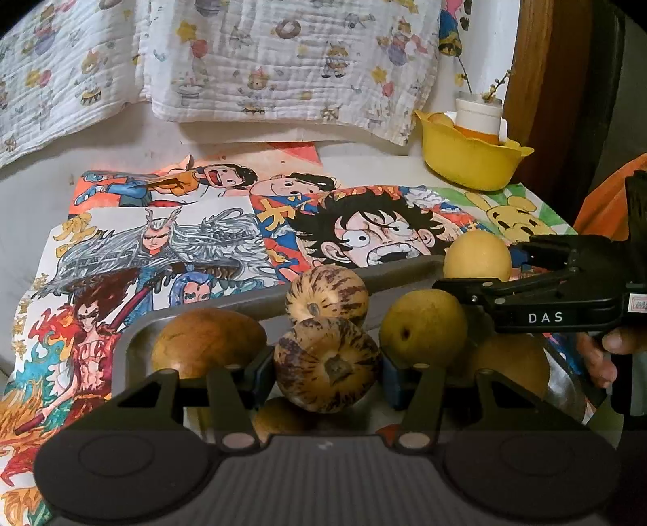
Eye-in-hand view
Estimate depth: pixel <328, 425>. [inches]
6.1
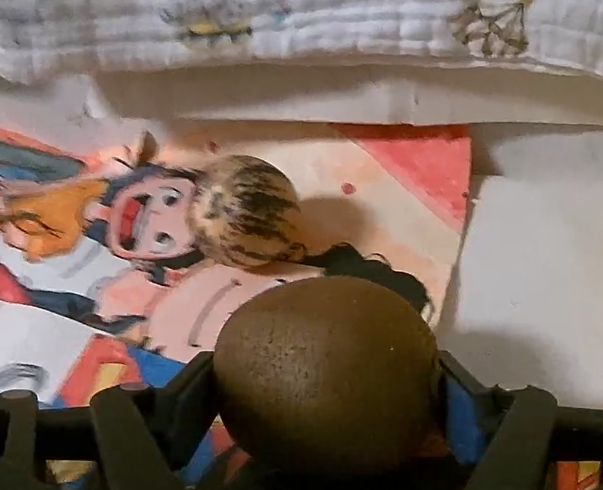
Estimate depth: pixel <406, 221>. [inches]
9.7
